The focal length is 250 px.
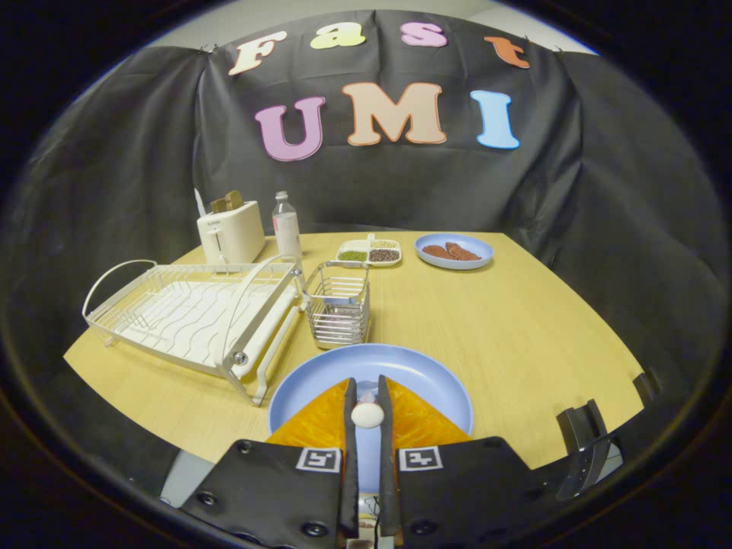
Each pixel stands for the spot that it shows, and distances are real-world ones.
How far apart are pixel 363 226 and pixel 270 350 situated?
2.343 feet

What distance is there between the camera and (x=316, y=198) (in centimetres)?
89.9

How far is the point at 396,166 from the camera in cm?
80.8

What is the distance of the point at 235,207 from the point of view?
0.59 m

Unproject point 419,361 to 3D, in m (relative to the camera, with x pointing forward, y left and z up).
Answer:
(0.269, -0.062, -0.116)

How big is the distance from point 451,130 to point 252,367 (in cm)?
96.4

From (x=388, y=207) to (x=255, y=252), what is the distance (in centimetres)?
49.9

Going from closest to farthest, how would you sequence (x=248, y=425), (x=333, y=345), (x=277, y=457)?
(x=277, y=457), (x=248, y=425), (x=333, y=345)

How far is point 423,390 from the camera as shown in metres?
0.24

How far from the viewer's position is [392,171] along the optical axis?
819mm

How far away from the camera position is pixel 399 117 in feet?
2.37

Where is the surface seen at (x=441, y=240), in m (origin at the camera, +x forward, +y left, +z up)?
(0.655, -0.204, 0.107)

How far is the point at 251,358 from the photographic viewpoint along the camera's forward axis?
0.942 ft

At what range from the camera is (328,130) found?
77.3 cm

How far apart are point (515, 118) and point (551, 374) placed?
986 mm

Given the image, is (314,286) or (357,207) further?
(357,207)

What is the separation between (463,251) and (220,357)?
0.56 metres

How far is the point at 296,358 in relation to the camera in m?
0.31

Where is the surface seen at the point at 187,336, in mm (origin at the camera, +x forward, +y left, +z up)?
(324, 295, -114)

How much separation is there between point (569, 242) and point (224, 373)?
1160 millimetres

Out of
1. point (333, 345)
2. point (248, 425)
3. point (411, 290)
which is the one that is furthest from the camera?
point (411, 290)

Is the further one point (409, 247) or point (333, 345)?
point (409, 247)
